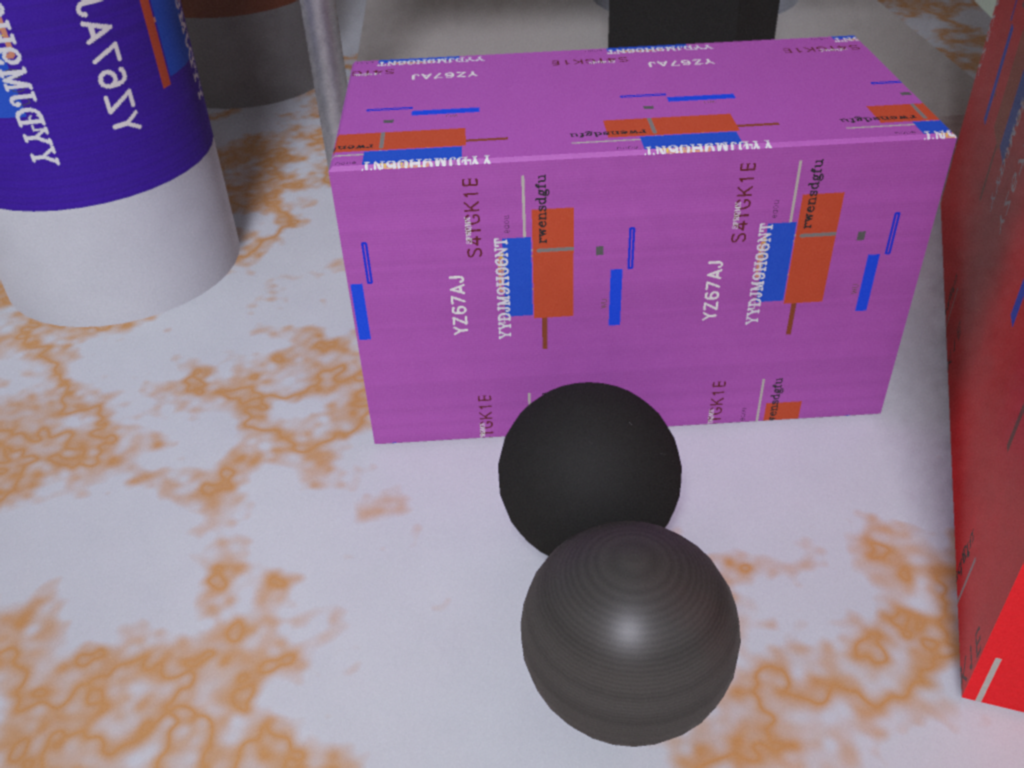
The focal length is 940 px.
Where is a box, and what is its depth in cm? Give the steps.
Pixel: (632, 230)
Endpoints: (343, 254), (932, 223)
Apparent size = √((932 − 343)² + (254 − 223)²) = 590 px
Actual size ≈ 13.2 cm
Depth = focal length × actual size ÷ apparent size = 940 × 13.2 ÷ 590 = 21.0 cm
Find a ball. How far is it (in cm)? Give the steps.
Pixel: (587, 464)
Endpoints: (499, 484), (675, 441)
Apparent size = √((675 − 499)² + (484 − 441)²) = 181 px
Actual size ≈ 3.8 cm
Depth = focal length × actual size ÷ apparent size = 940 × 3.8 ÷ 181 = 19.7 cm
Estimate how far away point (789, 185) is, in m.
0.204
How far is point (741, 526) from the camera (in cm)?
21.8
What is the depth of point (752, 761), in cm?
17.3
